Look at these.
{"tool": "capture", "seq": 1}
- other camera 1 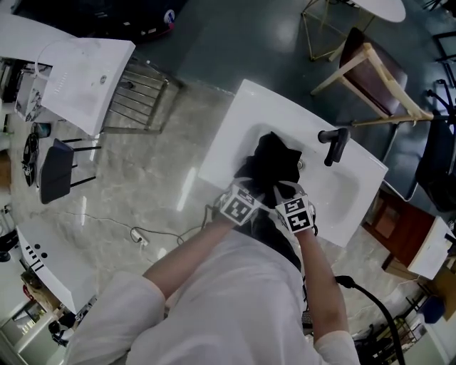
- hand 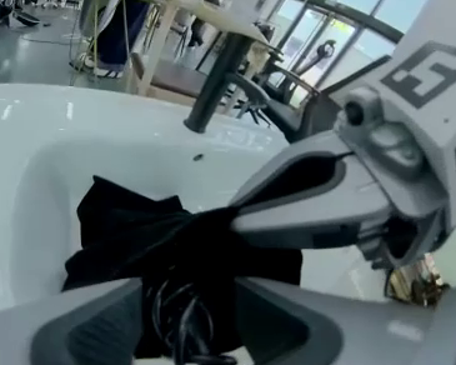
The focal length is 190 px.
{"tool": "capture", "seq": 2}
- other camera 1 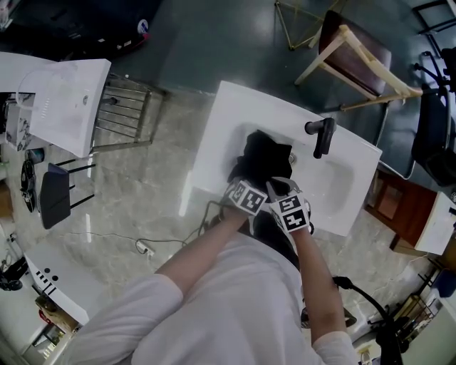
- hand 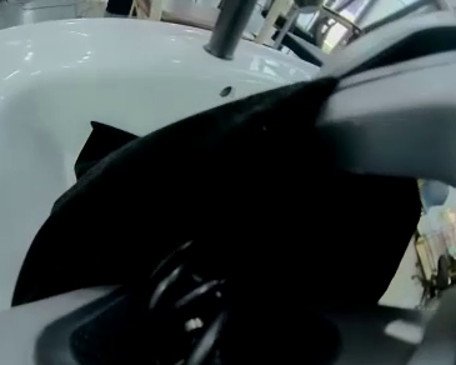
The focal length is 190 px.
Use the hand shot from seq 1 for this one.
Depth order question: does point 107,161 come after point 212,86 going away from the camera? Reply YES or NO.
NO
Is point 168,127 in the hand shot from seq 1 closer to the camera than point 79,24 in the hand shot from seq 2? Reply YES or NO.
NO
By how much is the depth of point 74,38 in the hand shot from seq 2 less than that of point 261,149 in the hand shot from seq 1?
32.3 cm
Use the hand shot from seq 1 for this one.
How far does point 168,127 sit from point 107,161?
Around 12.1 cm
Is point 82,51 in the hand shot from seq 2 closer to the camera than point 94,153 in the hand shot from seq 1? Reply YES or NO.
YES
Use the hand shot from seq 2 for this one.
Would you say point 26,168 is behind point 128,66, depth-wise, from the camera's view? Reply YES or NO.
NO
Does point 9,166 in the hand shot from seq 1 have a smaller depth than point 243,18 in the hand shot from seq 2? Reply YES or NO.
YES
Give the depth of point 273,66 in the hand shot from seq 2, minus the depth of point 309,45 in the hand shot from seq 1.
-367.0 cm
